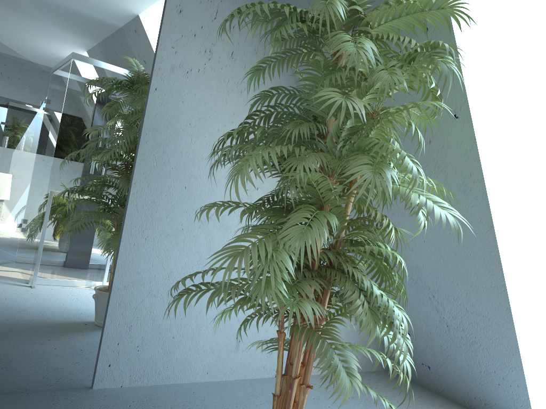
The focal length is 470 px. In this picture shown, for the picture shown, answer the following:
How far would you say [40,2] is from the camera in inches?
82.0

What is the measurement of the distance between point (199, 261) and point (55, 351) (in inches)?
32.6

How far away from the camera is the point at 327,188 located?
1560 millimetres

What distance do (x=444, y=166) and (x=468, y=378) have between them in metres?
1.47

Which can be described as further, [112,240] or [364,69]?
[112,240]

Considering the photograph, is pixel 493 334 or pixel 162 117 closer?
pixel 162 117

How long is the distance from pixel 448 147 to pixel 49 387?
87.3 inches

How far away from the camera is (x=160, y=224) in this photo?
8.14 feet

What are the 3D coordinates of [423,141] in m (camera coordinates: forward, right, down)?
(2.33, 0.74, -0.31)

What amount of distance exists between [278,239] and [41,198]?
1310mm

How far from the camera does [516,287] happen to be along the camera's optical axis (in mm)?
2417

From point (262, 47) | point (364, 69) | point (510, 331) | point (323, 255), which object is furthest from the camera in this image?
point (262, 47)

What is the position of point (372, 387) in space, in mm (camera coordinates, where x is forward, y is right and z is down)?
(3166, 669, 1226)

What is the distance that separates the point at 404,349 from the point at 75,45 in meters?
1.91

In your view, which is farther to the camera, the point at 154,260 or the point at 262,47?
the point at 262,47

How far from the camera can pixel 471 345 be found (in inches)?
109

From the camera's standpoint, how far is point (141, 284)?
8.05 ft

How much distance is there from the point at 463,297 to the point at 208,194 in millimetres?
1534

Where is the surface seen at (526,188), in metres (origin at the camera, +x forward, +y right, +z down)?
(2.38, 1.27, -0.08)

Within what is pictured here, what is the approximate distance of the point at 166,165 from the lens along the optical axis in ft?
8.10

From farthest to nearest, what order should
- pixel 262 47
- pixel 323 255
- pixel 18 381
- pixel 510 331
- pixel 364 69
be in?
pixel 262 47 > pixel 510 331 > pixel 18 381 > pixel 364 69 > pixel 323 255

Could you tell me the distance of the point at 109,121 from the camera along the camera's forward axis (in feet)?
7.55

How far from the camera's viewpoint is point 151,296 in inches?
98.0
